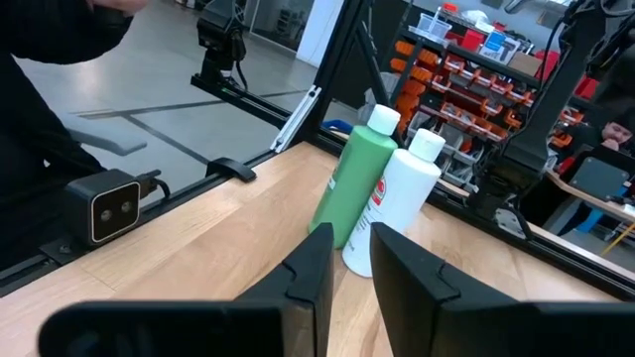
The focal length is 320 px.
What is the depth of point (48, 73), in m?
2.35
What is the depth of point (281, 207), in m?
0.40
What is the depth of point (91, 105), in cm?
217.9
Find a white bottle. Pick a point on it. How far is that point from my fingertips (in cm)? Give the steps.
Where the fingertips would meet: pixel (350, 234), depth ≈ 10.9 cm
White bottle: pixel (411, 175), depth ≈ 29.0 cm
Forward = object depth - fingertip depth = 29.0 - 10.9 = 18.1 cm
Right of the fingertips ≈ 7.3 cm
Down from the fingertips ≈ -2.3 cm
Total distance = √(forward² + right² + down²) = √(18.1² + 7.3² + (-2.3)²) = 19.7 cm
